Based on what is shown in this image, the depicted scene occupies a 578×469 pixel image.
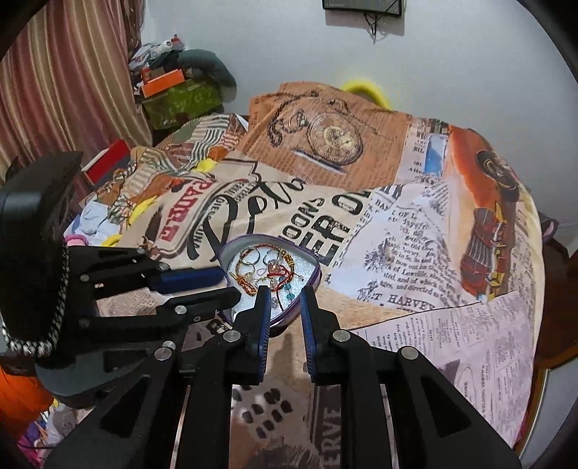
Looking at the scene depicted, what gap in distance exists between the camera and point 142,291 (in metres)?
0.227

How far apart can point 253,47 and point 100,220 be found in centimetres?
132.0

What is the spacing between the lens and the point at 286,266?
0.220 meters

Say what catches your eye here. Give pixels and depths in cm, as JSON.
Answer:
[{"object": "printed cloth", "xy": [397, 252], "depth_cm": 23.0}, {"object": "jewelry", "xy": [269, 271], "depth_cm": 21.9}]

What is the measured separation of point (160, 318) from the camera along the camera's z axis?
0.105m

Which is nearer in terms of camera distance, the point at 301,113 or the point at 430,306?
the point at 430,306

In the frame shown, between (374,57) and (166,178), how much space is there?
115.7 centimetres

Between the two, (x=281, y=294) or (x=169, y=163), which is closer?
(x=281, y=294)

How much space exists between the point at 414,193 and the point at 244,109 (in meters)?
1.567

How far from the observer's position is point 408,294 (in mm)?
185

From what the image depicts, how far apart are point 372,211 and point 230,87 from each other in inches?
62.91

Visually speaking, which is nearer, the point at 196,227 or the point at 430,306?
the point at 430,306

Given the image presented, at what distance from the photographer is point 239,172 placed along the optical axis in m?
0.459

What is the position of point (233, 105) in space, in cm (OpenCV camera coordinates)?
(-37.1, -103.1, 146.9)

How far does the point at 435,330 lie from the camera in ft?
0.501

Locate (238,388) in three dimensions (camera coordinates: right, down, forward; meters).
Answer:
(-0.033, 0.115, 0.142)

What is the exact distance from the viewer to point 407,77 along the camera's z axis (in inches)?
31.21

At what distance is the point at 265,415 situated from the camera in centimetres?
12.7
